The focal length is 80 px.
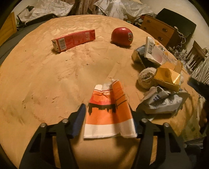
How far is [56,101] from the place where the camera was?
103mm

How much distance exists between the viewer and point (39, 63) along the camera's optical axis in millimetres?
138

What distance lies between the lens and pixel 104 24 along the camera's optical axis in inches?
17.33

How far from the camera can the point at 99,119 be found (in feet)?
0.33

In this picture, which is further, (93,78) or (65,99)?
(93,78)

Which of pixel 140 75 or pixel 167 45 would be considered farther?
pixel 167 45

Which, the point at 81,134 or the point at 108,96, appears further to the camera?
the point at 108,96

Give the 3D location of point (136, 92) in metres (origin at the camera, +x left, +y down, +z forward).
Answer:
(-0.060, 0.012, 0.146)

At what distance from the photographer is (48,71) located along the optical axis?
0.422ft

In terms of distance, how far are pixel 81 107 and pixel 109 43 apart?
8.22 inches

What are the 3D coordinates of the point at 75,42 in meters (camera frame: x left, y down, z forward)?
(0.080, -0.119, 0.184)

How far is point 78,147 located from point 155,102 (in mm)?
122

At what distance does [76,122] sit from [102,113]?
0.131 ft

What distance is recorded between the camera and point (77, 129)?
74mm

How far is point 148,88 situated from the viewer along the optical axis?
0.15m

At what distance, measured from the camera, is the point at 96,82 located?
0.14 m

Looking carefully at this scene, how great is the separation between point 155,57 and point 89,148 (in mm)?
209
